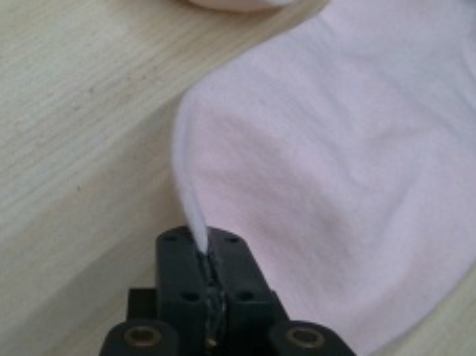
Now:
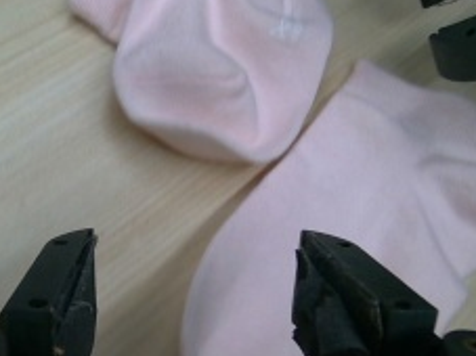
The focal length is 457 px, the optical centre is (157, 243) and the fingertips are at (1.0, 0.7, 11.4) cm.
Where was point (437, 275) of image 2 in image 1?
out of view
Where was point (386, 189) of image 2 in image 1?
[432, 59]
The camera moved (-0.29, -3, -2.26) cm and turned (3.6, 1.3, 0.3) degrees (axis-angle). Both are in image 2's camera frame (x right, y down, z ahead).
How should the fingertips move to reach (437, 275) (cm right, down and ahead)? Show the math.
Same point in image 1: out of view, so can't triangulate
Depth ~ 16.3 cm
Right of the camera = (x - centre x) * depth / focal length = (437 - 157) * 16.3 / 457 = 10.0 cm
Down from the camera = (y - centre y) * depth / focal length = (275 - 243) * 16.3 / 457 = 1.1 cm
From the fingertips = (right, down, depth) - fingertips = (10.0, 1.1, 16.3) - (1.0, 0.7, 11.4) = (9.0, 0.4, 4.9) cm
Between the fingers? no
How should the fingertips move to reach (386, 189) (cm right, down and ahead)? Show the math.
Same point in image 1: (432, 59)
Lens distortion: small
With the camera's turn undone = (432, 59) rotated by (-3.6, -1.3, -0.3) degrees = (411, 92)
Shift in y = 92 - 189 = -97 px
Pixels from centre = 92 - 243 = -151 px
Depth = (focal length * move down - pixels from centre * move ahead) / shift = (457 * (-3) - (-151) * (-2.26)) / (-97) = (-1371 - 341.26) / (-97) = -1712.26 / (-97) = 17.7 cm
Right of the camera = (x - centre x) * depth / focal length = (386 - 157) * 17.7 / 457 = 8.9 cm
Down from the camera = (y - centre y) * depth / focal length = (189 - 243) * 17.7 / 457 = -2.1 cm
From the fingertips = (right, down, depth) - fingertips = (8.9, -2.1, 17.7) - (1.0, 0.7, 11.4) = (7.9, -2.8, 6.3) cm
Between the fingers? no
